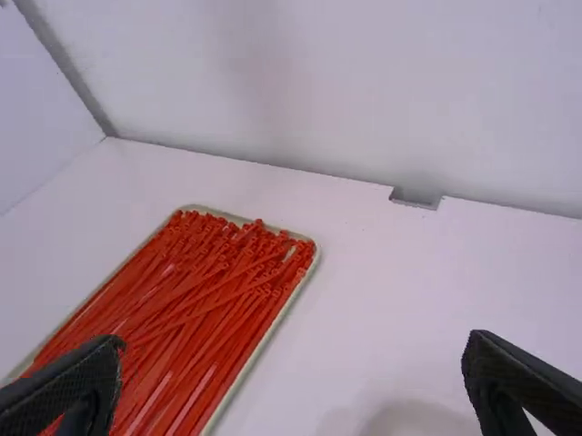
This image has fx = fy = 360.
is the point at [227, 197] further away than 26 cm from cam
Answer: Yes
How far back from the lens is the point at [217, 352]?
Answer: Its depth is about 37.2 cm.
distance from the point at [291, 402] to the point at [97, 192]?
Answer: Looks like 56.6 cm.
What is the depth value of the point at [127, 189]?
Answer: Somewhere near 67.0 cm.
